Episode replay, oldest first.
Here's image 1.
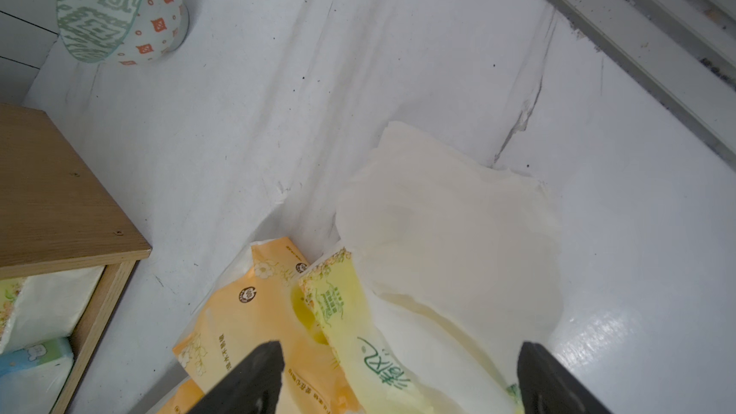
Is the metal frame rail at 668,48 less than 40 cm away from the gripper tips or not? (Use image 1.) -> Yep.
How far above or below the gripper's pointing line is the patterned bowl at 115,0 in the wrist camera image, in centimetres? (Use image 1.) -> up 11.8
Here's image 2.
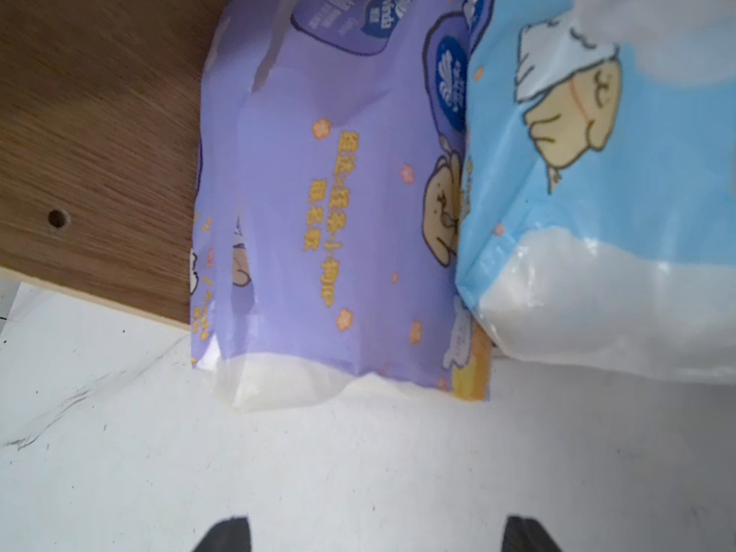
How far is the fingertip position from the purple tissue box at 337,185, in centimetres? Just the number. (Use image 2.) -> 8.6
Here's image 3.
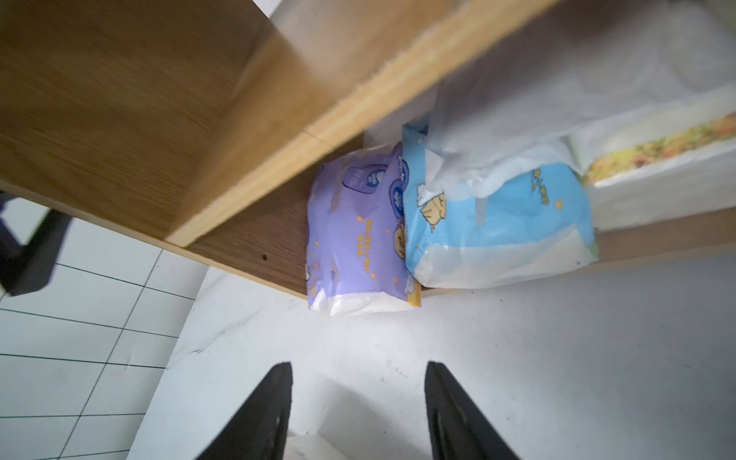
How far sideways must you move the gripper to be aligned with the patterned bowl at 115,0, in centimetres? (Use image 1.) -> left 25.4
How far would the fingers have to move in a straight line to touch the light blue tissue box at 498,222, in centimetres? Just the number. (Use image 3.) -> 9.9
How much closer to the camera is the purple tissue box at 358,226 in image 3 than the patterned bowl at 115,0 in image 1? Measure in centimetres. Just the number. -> 5.3
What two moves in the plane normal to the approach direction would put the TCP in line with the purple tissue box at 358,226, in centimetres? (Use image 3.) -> left 0.3, then up 0.1
